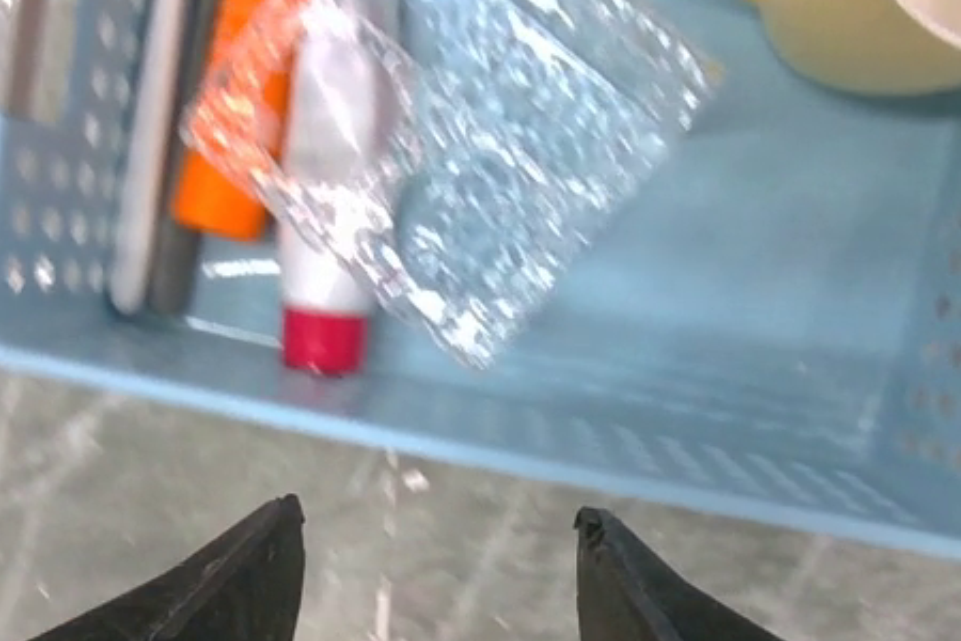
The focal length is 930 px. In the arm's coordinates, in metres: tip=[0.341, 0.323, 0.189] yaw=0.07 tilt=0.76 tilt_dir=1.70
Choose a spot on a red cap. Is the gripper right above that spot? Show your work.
Red cap: at (323, 342)
Going straight down, the gripper lands at: (473, 438)
Gap right in the picture ≈ -0.050 m
Gap up in the picture ≈ 0.024 m
Picture right, in the arm's axes = (cos(yaw), sin(yaw)) = (cos(0.07), sin(0.07)) = (0.998, 0.070)
Picture up, in the arm's axes = (-sin(yaw), cos(yaw)) = (-0.070, 0.998)
Move = gap right × picture right + gap up × picture up = -0.050 × (0.998, 0.070) + 0.024 × (-0.070, 0.998) = (-0.052, 0.020) m
Goal = tip + move = (0.341, 0.323) + (-0.052, 0.020) = (0.289, 0.343) m
Distance to move = √((-0.052)² + 0.020²) = 0.056 m
Lined up (within 0.02 m)? 0.056 ≥ 0.02, so no
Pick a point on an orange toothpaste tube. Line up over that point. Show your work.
Orange toothpaste tube: at (255, 50)
Going straight down, the gripper lands at: (473, 438)
Gap right in the picture ≈ -0.068 m
Gap up in the picture ≈ 0.112 m
Picture right, in the arm's axes = (cos(yaw), sin(yaw)) = (cos(0.07), sin(0.07)) = (0.998, 0.070)
Picture up, in the arm's axes = (-sin(yaw), cos(yaw)) = (-0.070, 0.998)
Move = gap right × picture right + gap up × picture up = -0.068 × (0.998, 0.070) + 0.112 × (-0.070, 0.998) = (-0.076, 0.107) m
Goal = tip + move = (0.341, 0.323) + (-0.076, 0.107) = (0.265, 0.430) m
Distance to move = √((-0.076)² + 0.107²) = 0.131 m
Already lined up (within 0.02 m)? 0.131 ≥ 0.02, so no
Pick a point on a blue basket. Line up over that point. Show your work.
Blue basket: at (746, 360)
Going straight down, the gripper lands at: (473, 438)
Gap right in the picture ≈ 0.088 m
Gap up in the picture ≈ 0.017 m
Picture right, in the arm's axes = (cos(yaw), sin(yaw)) = (cos(0.07), sin(0.07)) = (0.998, 0.070)
Picture up, in the arm's axes = (-sin(yaw), cos(yaw)) = (-0.070, 0.998)
Move = gap right × picture right + gap up × picture up = 0.088 × (0.998, 0.070) + 0.017 × (-0.070, 0.998) = (0.087, 0.023) m
Goal = tip + move = (0.341, 0.323) + (0.087, 0.023) = (0.428, 0.346) m
Distance to move = √(0.087² + 0.023²) = 0.090 m
Already lined up (within 0.02 m)? 0.090 ≥ 0.02, so no
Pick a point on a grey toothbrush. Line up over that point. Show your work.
Grey toothbrush: at (176, 253)
Going straight down, the gripper lands at: (473, 438)
Gap right in the picture ≈ -0.104 m
Gap up in the picture ≈ 0.053 m
Picture right, in the arm's axes = (cos(yaw), sin(yaw)) = (cos(0.07), sin(0.07)) = (0.998, 0.070)
Picture up, in the arm's axes = (-sin(yaw), cos(yaw)) = (-0.070, 0.998)
Move = gap right × picture right + gap up × picture up = -0.104 × (0.998, 0.070) + 0.053 × (-0.070, 0.998) = (-0.108, 0.046) m
Goal = tip + move = (0.341, 0.323) + (-0.108, 0.046) = (0.233, 0.369) m
Distance to move = √((-0.108)² + 0.046²) = 0.117 m
Already lined up (within 0.02 m)? 0.117 ≥ 0.02, so no
